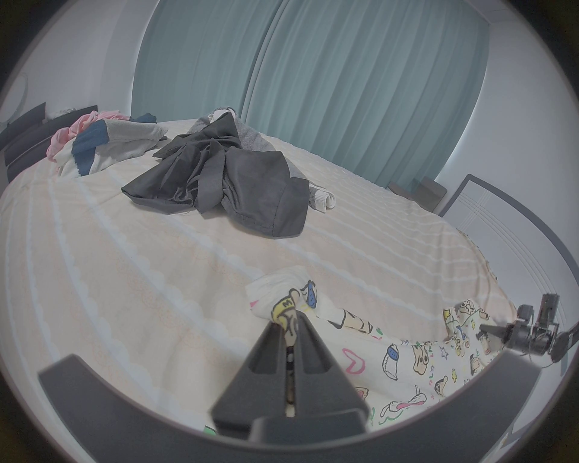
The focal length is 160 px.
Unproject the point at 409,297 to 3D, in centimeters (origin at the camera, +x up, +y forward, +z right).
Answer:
(-12.2, 23.3, 22.4)

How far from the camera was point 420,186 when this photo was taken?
42.50 inches

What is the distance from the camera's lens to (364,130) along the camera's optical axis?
997mm

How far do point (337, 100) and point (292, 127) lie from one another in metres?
0.398

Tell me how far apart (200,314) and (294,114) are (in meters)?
1.328

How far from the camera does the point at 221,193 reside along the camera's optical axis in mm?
207

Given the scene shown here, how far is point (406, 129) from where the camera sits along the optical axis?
0.918 meters

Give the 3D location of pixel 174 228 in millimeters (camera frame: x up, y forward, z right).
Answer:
(5, 191, -161)

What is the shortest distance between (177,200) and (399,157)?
59.86 inches

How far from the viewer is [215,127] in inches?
9.12

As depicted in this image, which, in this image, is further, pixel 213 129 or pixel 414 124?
pixel 414 124

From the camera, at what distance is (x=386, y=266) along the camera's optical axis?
283 mm

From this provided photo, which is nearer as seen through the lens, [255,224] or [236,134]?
[255,224]

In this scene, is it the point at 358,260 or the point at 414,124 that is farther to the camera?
the point at 414,124

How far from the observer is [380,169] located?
1.156 metres

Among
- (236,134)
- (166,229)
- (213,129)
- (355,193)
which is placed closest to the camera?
(166,229)

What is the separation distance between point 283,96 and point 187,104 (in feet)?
2.918

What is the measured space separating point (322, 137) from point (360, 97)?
16.64 inches

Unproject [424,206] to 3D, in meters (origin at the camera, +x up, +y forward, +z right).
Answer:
(0.210, 1.025, 1.109)

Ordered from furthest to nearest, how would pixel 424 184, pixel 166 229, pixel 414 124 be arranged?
pixel 424 184, pixel 414 124, pixel 166 229

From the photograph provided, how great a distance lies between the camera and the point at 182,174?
0.712ft

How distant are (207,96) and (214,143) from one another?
4.583ft

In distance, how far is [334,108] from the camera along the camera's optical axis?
949mm
